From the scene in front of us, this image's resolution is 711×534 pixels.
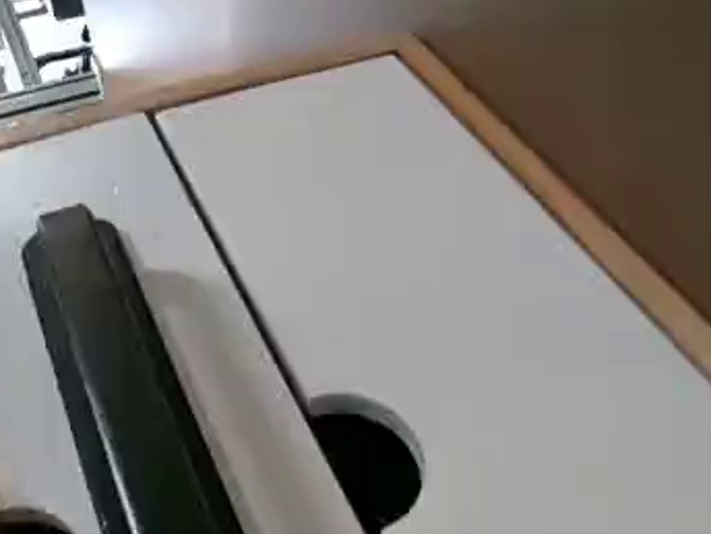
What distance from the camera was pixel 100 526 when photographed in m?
0.16

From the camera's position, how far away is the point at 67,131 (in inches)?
11.09

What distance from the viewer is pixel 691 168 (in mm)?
221

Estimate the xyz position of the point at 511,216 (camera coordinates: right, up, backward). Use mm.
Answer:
(48, 15, -257)

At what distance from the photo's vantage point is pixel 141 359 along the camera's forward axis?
0.17 meters

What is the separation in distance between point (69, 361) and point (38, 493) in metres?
0.03

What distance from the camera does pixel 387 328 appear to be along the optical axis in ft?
0.73

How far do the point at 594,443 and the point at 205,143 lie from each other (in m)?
0.16

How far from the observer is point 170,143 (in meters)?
0.28

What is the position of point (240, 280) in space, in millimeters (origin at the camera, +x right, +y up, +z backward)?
(-34, -4, -233)

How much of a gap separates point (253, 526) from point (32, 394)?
0.07 metres

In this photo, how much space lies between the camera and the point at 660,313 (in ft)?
0.75

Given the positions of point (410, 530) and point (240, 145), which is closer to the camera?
point (410, 530)

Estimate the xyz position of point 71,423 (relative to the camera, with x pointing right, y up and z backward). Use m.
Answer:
(-0.066, -0.036, -0.178)

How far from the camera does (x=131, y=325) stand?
183 millimetres

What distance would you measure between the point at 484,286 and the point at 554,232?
0.03 m

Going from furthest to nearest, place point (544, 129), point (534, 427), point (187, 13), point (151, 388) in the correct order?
point (187, 13) → point (544, 129) → point (534, 427) → point (151, 388)

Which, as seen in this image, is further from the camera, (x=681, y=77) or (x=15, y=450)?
(x=681, y=77)

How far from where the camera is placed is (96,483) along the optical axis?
163mm

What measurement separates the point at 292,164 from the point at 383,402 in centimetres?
10.0

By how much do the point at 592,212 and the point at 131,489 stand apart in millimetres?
171

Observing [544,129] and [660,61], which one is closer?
[660,61]

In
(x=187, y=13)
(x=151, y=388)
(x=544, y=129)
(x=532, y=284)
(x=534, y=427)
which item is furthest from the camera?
(x=187, y=13)
